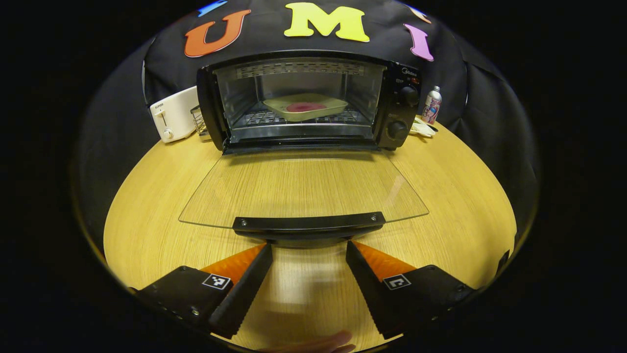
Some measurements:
Prompt: In this picture, how far from the camera is pixel (429, 199)?
Response: Depth: 188 mm.

Prompt: distance from camera to pixel (273, 288)?
Response: 114 mm from the camera.

Prompt: Depth reading at pixel (422, 203)?
Response: I'd say 184 mm.

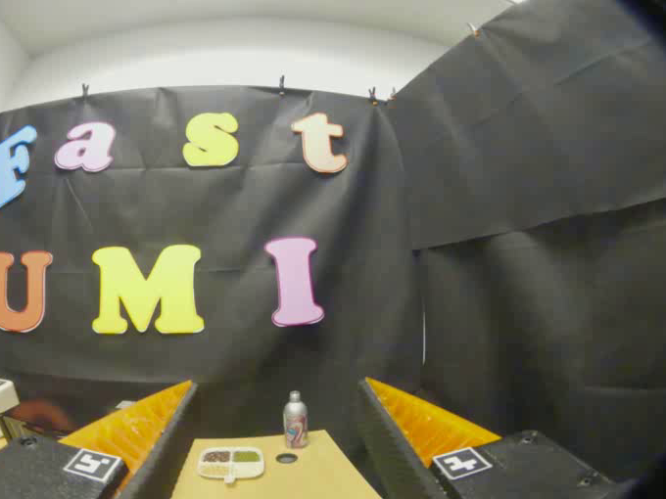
Prompt: In this picture, how far from the camera is pixel (303, 204)?
Response: Depth: 1058 mm.

Prompt: distance from camera to pixel (170, 184)?
Response: 914 mm from the camera.

Prompt: Depth reading at pixel (62, 102)?
Response: I'd say 749 mm.

